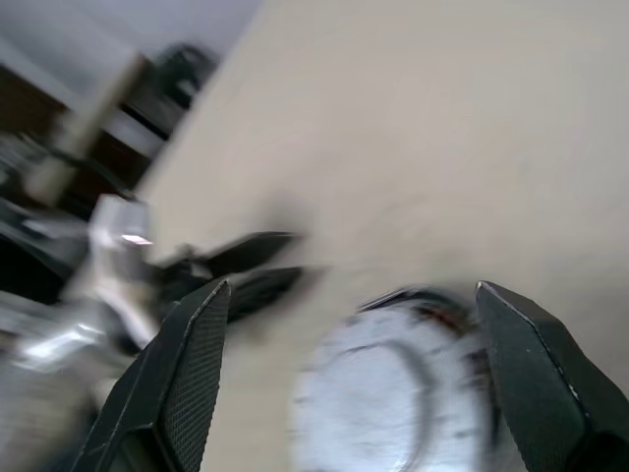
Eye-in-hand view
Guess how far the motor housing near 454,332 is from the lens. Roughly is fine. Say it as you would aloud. Thirteen centimetres.
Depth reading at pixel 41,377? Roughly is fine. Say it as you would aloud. Twenty-six centimetres.
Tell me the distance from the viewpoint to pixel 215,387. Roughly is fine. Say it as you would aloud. Nine centimetres.
